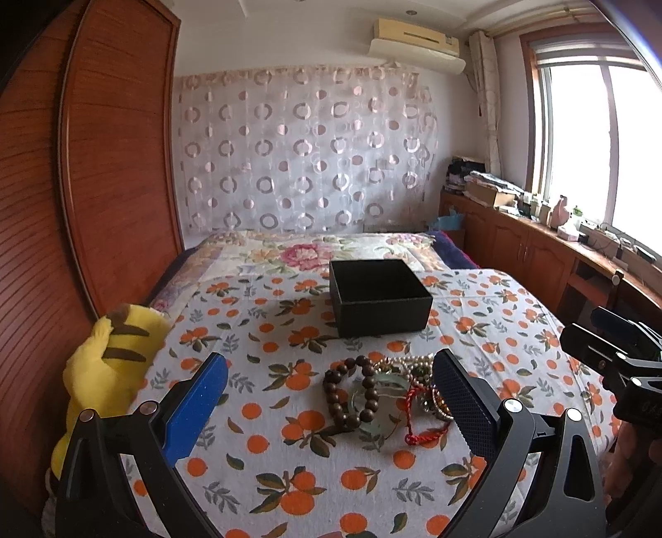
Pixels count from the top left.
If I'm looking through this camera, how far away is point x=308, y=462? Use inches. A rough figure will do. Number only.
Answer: 7
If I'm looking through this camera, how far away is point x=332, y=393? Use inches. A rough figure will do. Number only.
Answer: 10
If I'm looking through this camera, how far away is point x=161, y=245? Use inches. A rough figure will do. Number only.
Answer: 40
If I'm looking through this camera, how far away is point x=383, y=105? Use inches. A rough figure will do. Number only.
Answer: 69
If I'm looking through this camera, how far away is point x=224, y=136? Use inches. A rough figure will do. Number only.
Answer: 69
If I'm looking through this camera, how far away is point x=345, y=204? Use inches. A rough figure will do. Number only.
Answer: 85
